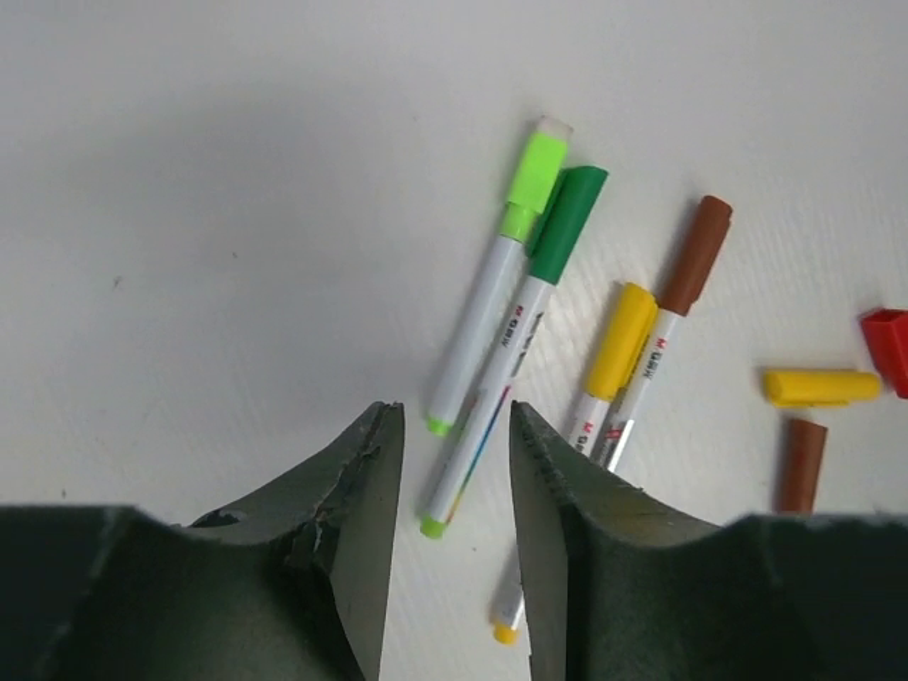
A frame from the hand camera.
- For the fingertips, which is closer: the yellow cap @ (789,389) or the pen @ (546,145)?
- the pen
